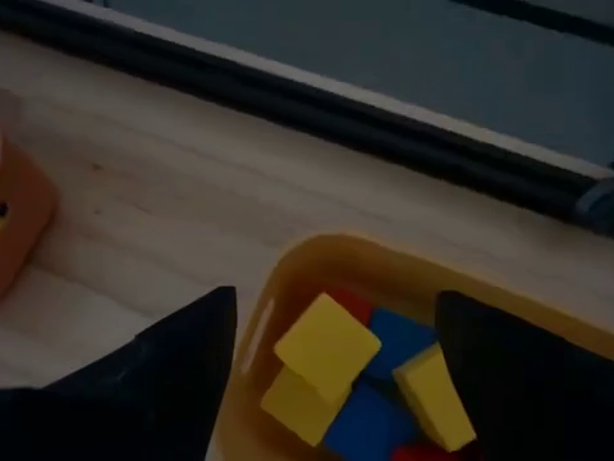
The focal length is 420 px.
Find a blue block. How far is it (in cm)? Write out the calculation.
Position in the image: (407, 337)
Opposite edges: (384, 380), (407, 319)
Span in the image = sqrt((407 - 384)**2 + (380 - 319)**2) = 65 px
True span ~ 2.9 cm
Distance from the camera = focal length * true span / span in the image = 420 * 2.9 / 65 = 18.7 cm
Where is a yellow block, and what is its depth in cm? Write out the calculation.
Position in the image: (328, 347)
Opposite edges: (297, 320), (358, 374)
Span in the image = sqrt((358 - 297)**2 + (374 - 320)**2) = 81 px
True span ~ 3.0 cm
Distance from the camera = focal length * true span / span in the image = 420 * 3.0 / 81 = 15.6 cm
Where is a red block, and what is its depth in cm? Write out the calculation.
Position in the image: (362, 306)
Opposite edges: (336, 287), (370, 316)
Span in the image = sqrt((370 - 336)**2 + (316 - 287)**2) = 45 px
True span ~ 2.0 cm
Distance from the camera = focal length * true span / span in the image = 420 * 2.0 / 45 = 18.7 cm
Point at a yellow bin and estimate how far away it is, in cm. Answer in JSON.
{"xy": [402, 281], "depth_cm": 18.5}
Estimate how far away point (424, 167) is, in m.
0.239
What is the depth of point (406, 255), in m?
0.168
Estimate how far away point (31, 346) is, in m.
0.222
